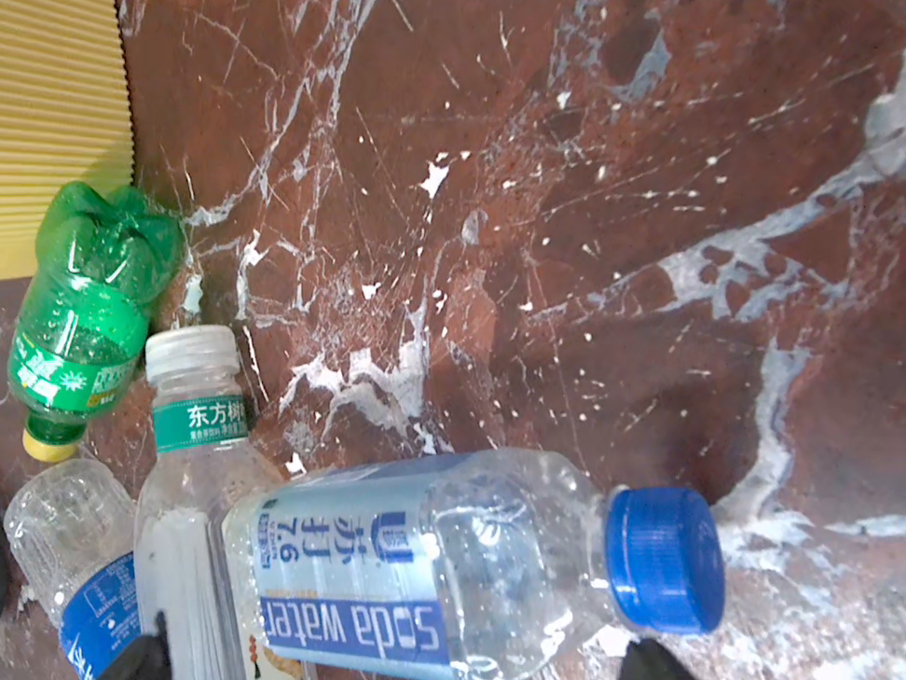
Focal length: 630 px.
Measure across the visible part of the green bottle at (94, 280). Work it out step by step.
Real span ≈ 15.5 cm
Edges: (24, 444), (134, 188)
Span in the image = sqrt((134 - 24)^2 + (444 - 188)^2) = 279 px
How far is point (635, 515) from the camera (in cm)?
15.4
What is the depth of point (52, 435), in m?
0.357
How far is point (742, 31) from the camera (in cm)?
16.3
